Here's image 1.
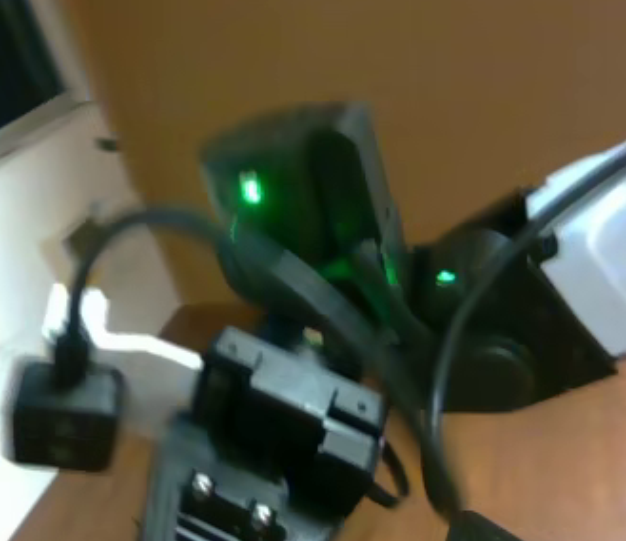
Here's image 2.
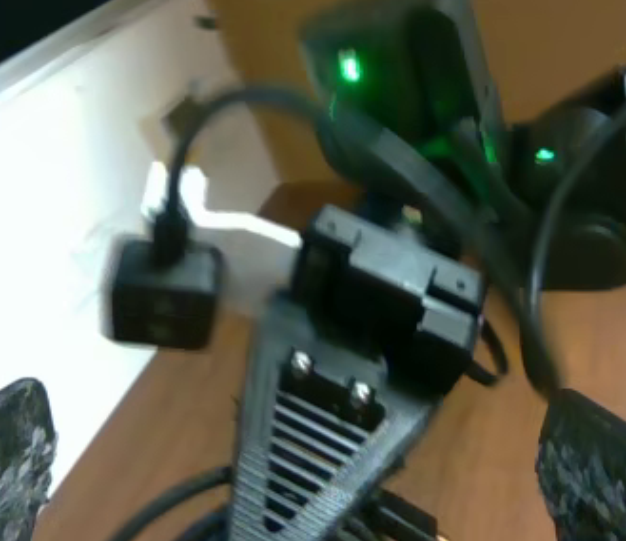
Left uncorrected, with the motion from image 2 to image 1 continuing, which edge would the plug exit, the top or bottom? bottom
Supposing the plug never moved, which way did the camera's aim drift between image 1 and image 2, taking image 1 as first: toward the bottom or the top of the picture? the bottom
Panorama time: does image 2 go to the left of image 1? yes
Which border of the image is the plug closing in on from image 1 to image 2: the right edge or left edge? right edge
